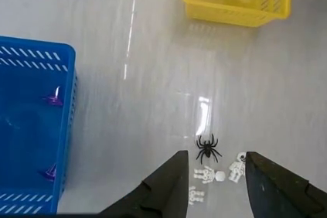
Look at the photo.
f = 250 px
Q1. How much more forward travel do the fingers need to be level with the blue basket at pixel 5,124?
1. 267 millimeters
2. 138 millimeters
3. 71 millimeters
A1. 2

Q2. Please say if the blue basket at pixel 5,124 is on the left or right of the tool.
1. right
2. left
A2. 2

